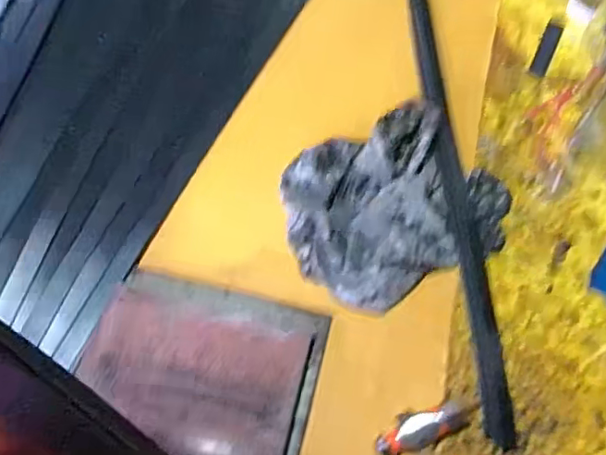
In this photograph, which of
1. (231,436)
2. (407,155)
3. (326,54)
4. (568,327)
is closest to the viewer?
(231,436)

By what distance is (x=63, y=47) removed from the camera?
2.765ft

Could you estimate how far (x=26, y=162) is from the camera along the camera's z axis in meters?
0.762

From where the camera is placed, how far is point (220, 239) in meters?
0.802

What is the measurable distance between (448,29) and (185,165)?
20.20 inches

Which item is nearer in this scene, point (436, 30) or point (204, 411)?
point (204, 411)

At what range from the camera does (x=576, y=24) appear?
0.946 meters

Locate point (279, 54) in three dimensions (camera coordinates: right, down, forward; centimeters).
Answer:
(-4.0, -29.5, 93.0)

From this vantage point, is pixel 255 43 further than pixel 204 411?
Yes

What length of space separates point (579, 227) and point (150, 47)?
0.727m

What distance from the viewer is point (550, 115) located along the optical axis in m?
0.870

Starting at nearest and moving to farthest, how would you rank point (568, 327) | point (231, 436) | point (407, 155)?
point (231, 436)
point (568, 327)
point (407, 155)

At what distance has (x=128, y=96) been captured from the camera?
86.7 cm

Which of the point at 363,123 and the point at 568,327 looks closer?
the point at 568,327

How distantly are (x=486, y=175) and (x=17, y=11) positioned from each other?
0.774m

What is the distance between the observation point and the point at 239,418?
2.190 feet

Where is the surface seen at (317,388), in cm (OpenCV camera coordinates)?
(1.8, 20.5, 69.7)

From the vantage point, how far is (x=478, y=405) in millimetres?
676

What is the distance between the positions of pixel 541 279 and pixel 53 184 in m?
0.695

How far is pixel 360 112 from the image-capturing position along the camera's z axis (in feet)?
2.954

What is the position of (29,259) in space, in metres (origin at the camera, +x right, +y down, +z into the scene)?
(-0.365, 0.043, 0.719)

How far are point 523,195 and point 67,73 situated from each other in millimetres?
714

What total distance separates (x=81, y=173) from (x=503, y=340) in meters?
0.636
